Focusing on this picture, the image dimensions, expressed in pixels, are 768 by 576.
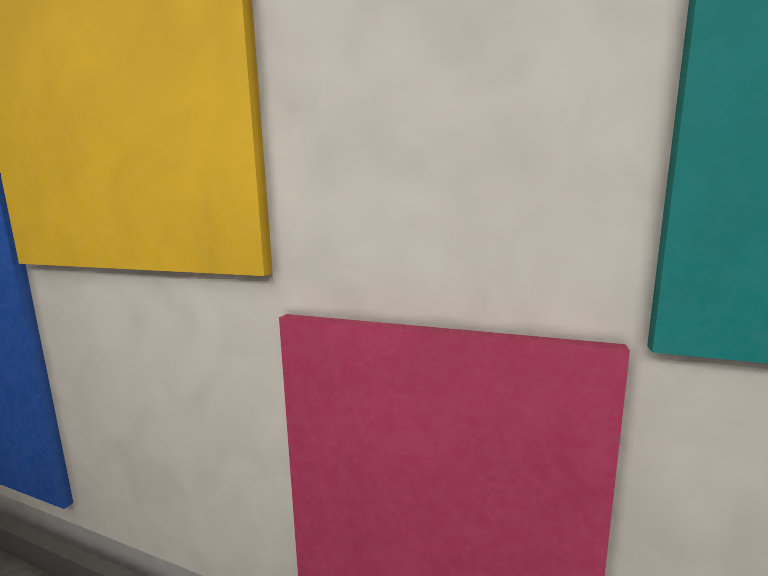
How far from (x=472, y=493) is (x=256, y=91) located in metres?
1.513

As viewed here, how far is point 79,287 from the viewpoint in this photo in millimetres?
1847

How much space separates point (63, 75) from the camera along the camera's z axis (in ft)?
5.092

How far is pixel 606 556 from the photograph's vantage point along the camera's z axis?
114.8 centimetres

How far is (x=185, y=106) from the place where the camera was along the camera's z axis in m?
1.372

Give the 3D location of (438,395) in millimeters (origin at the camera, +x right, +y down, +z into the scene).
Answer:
(174, 344, 1240)

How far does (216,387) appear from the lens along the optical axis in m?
1.653

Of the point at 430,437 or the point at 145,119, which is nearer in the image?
the point at 430,437

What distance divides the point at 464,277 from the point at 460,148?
379mm

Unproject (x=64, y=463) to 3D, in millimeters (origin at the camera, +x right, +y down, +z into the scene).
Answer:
(-1798, 988, 2180)

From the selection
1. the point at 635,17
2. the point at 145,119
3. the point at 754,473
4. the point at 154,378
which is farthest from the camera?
the point at 154,378

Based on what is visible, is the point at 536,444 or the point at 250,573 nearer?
the point at 536,444

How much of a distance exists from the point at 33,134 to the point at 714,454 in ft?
8.962

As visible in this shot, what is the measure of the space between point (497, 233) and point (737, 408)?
0.761 meters

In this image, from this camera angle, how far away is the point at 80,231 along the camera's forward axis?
1.694 m

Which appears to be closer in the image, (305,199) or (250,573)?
(305,199)

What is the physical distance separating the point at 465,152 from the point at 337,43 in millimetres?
526

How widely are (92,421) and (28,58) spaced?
169.7cm

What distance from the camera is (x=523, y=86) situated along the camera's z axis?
1035 mm

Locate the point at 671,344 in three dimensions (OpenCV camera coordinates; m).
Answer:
(0.731, 0.144, 0.985)

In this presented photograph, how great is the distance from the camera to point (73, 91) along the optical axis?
1550 mm

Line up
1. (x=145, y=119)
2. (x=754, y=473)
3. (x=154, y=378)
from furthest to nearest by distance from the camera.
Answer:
(x=154, y=378) > (x=145, y=119) > (x=754, y=473)

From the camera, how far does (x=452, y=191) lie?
1.152 meters
